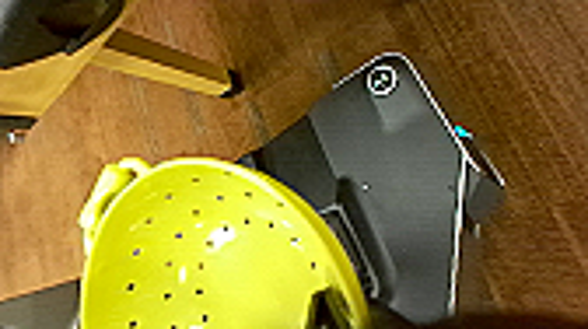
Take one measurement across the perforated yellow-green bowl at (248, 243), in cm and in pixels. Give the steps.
Actual span: about 11.3 cm
Opposite edges: (89, 243), (337, 243)
Apparent span = 337 - 89 = 248 px
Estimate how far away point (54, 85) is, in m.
0.533
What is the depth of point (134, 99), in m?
1.554
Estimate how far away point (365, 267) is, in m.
0.554
